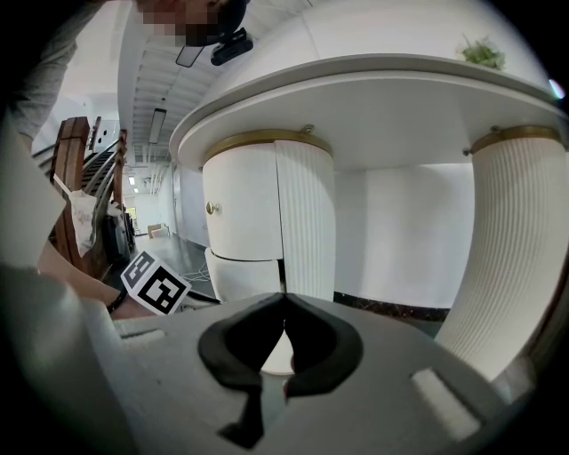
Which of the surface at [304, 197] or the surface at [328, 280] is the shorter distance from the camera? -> surface at [304, 197]
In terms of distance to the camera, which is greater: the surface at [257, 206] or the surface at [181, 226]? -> surface at [181, 226]
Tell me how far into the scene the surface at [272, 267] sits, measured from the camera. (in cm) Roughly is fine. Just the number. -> 27
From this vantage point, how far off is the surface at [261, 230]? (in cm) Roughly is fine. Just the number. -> 26
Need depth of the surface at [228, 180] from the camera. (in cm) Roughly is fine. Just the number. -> 25
